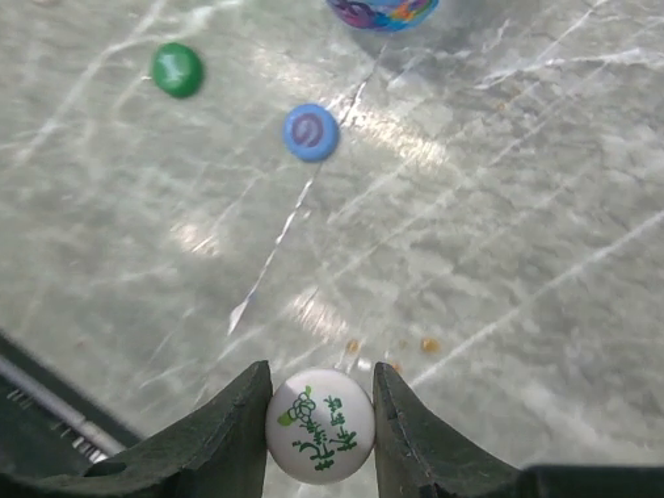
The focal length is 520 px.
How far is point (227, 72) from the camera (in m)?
0.31
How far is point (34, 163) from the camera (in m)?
0.36
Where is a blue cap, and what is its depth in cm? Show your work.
Location: (310, 130)
Opposite edges: (311, 104), (311, 160)
Size in the image = 160 − 104 = 56 px
Actual size ≈ 3.2 cm
Distance from the camera = focal length × actual size / size in the image = 520 × 3.2 / 56 = 29.7 cm
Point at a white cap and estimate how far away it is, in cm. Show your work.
Location: (319, 419)
Opposite edges: (320, 369), (320, 484)
Size in the image = 484 − 369 = 115 px
Actual size ≈ 2.9 cm
Distance from the camera = focal length × actual size / size in the image = 520 × 2.9 / 115 = 13.1 cm
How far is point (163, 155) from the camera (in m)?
0.33
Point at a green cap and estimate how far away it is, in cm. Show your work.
Location: (176, 65)
Opposite edges: (154, 58), (201, 82)
Size in the image = √((201 − 154)² + (82 − 58)²) = 53 px
Actual size ≈ 3.1 cm
Distance from the camera = focal length × actual size / size in the image = 520 × 3.1 / 53 = 30.4 cm
